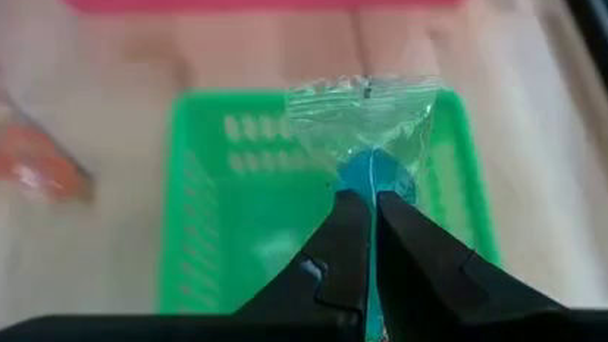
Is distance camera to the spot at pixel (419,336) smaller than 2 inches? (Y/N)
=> N
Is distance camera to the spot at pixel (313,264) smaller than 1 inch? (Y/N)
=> N
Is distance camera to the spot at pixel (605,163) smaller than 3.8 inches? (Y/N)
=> N
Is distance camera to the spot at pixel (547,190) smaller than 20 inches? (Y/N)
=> Y
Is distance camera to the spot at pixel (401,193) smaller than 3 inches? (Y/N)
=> N
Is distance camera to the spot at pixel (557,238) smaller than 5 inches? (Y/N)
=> N
